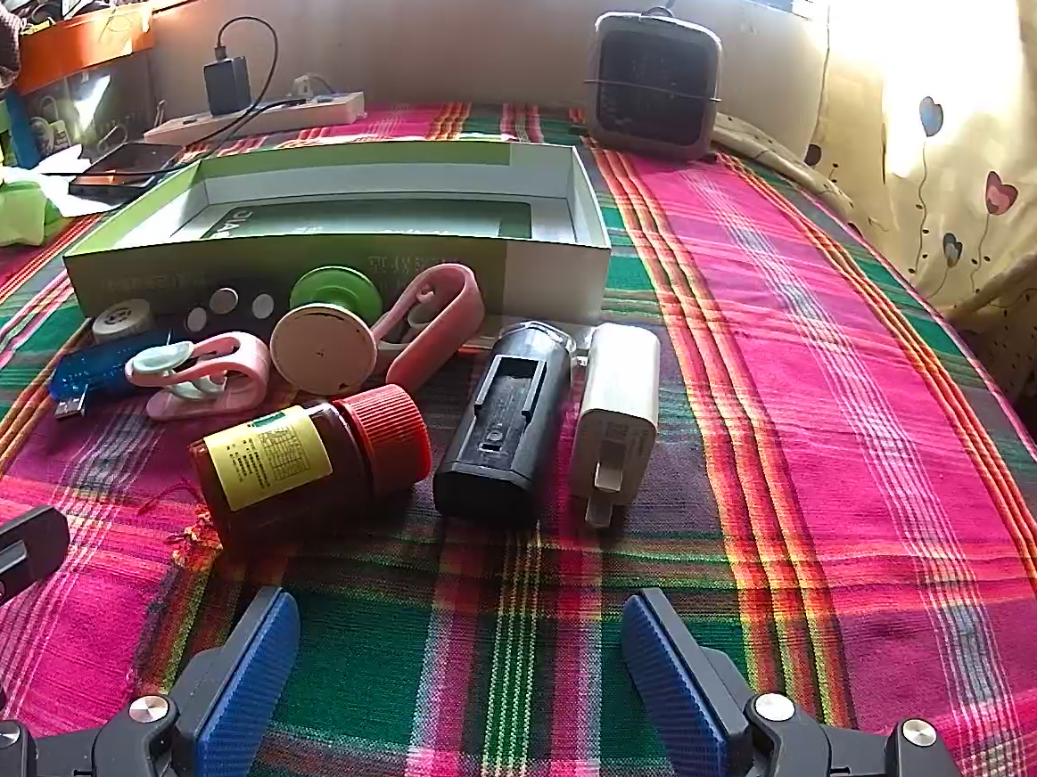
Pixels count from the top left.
> A point further along the ray from the white charger at (615, 440) past the red cap at (387, 420) lies on which side of the red cap at (387, 420), left or right?
A) right B) left
B) left
> Which of the red cap at (387, 420) or the white charger at (615, 440) could be slid right, as the camera sees it, without getting any closer to the other?
A) the white charger B) the red cap
A) the white charger
